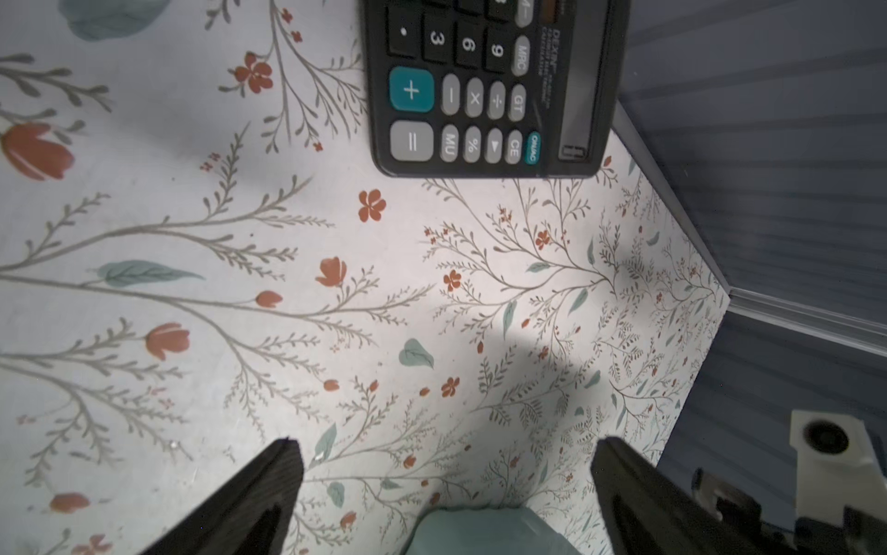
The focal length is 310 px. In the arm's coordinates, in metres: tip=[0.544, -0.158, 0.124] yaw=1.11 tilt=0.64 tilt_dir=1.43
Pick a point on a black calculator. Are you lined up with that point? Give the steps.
Black calculator: at (494, 77)
Going straight down, the gripper lands at: (337, 327)
Error right in the picture ≈ 0.087 m
Error up in the picture ≈ 0.125 m
Picture right, in the arm's axes = (cos(yaw), sin(yaw)) = (cos(1.11), sin(1.11)) = (0.445, 0.896)
Picture up, in the arm's axes = (-sin(yaw), cos(yaw)) = (-0.896, 0.445)
Move = error right × picture right + error up × picture up = 0.087 × (0.445, 0.896) + 0.125 × (-0.896, 0.445) = (-0.073, 0.134) m
Target = tip + move = (0.544, -0.158) + (-0.073, 0.134) = (0.471, -0.024) m
Length of the move = √((-0.073)² + 0.134²) = 0.153 m
Lined up (within 0.02 m)? 0.153 ≥ 0.02, so no
